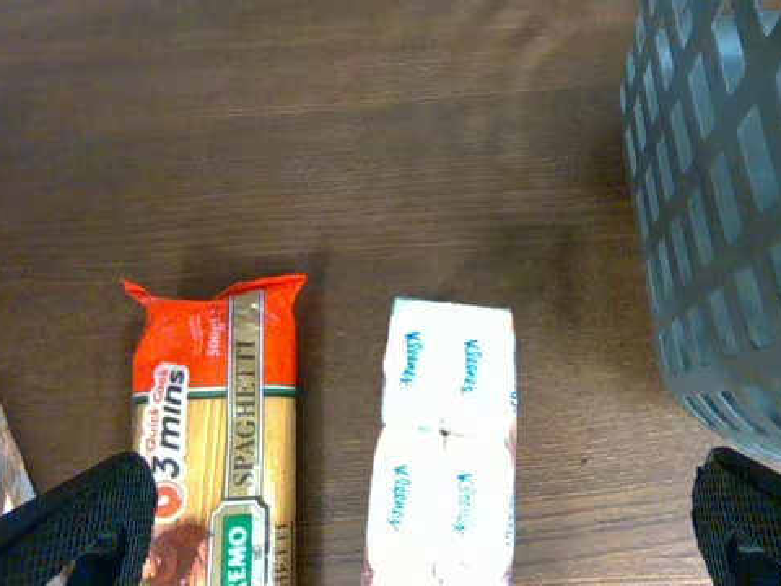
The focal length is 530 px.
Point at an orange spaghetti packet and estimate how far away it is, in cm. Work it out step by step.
Location: (215, 357)
Edges: (135, 436), (293, 430)
Size in the image = √((293 − 135)² + (436 − 430)²) = 158 px
Physical size ≈ 7.6 cm
Depth = focal length × physical size ÷ size in the image = 530 × 7.6 ÷ 158 = 25.5 cm
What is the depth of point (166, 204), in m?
0.332
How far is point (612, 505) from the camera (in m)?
0.266
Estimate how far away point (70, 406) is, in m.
0.298
